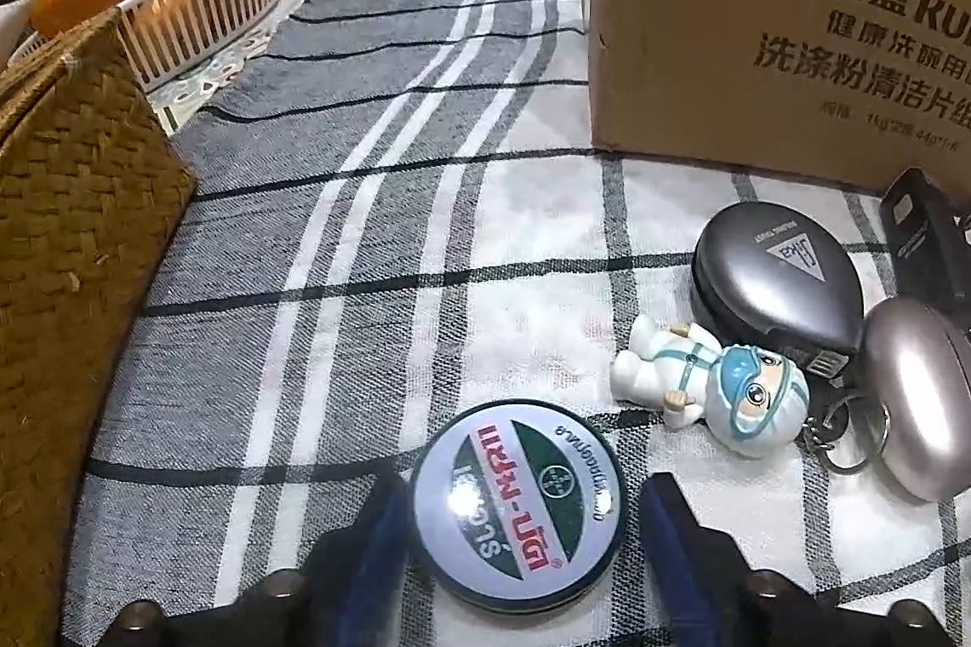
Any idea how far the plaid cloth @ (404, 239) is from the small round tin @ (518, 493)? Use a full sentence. The real-world distance between the plaid cloth @ (404, 239) and the small round tin @ (518, 493) is approximately 99mm.
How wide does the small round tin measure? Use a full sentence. Measured across, the small round tin comes to 45mm.
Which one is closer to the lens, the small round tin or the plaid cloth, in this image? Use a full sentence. Between the small round tin and the plaid cloth, the lens is nearest to the small round tin.
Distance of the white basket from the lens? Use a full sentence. The range from the camera to the white basket is 237mm.
